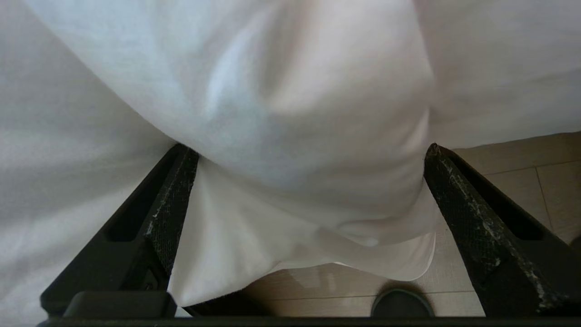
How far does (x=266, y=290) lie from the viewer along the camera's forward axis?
702 mm

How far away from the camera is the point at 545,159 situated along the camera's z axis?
0.52 metres

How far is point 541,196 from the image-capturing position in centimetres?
52.2

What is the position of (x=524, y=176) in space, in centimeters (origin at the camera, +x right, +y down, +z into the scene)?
(43.1, 2.1, 53.2)

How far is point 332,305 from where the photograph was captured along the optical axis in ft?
2.12

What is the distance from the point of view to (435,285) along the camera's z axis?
0.57m

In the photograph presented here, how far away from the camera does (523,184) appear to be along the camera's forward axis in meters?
0.53

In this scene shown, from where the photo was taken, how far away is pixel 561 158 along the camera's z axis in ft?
1.68

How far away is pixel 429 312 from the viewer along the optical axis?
0.58 m

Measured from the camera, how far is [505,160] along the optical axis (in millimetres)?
542

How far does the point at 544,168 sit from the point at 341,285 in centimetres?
45.0

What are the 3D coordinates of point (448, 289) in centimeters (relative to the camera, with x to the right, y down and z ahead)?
(30.9, 24.5, 56.7)

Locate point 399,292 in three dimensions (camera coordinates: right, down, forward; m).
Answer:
(0.216, 0.254, 0.580)
